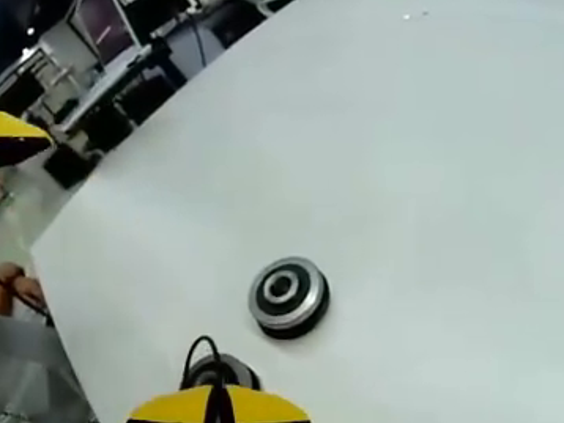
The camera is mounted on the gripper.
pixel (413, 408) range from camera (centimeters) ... 12.0
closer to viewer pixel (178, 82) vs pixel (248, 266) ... pixel (248, 266)
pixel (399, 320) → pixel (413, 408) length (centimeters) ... 4.5
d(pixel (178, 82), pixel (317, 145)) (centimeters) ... 62.2
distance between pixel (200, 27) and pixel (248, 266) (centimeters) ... 203.1
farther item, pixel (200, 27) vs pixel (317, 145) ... pixel (200, 27)
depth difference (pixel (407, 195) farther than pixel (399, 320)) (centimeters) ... 5.1
